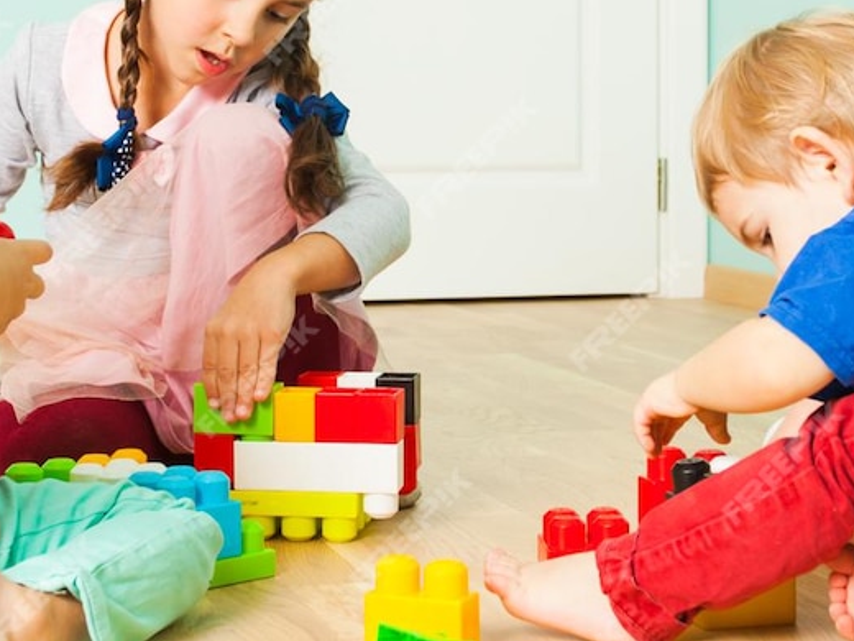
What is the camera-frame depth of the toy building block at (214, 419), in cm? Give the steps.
Edges: (192, 409), (274, 418)
Actual span across the line of sight ≈ 7.6 cm
Span in the image = √((274 - 192)² + (418 - 409)²) = 82 px
Focal length ≈ 1910 px
Distance = focal length · actual span / span in the image = 1910 · 7.6 / 82 = 177.0 cm
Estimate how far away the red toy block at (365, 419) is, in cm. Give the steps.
Edges: (315, 415), (404, 415)
Actual span across the line of sight ≈ 8.1 cm
Span in the image = 404 - 315 = 89 px
Distance = focal length · actual span / span in the image = 1910 · 8.1 / 89 = 173.8 cm
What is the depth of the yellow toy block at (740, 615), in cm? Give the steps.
Edges: (695, 616), (797, 604)
Actual span across the line of sight ≈ 7.7 cm
Span in the image = √((797 - 695)² + (616 - 604)²) = 103 px
Distance = focal length · actual span / span in the image = 1910 · 7.7 / 103 = 142.8 cm
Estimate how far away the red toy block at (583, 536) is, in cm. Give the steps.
Edges: (538, 540), (629, 522)
Actual span across the line of sight ≈ 7.6 cm
Span in the image = √((629 - 538)² + (540 - 522)²) = 93 px
Distance = focal length · actual span / span in the image = 1910 · 7.6 / 93 = 156.1 cm
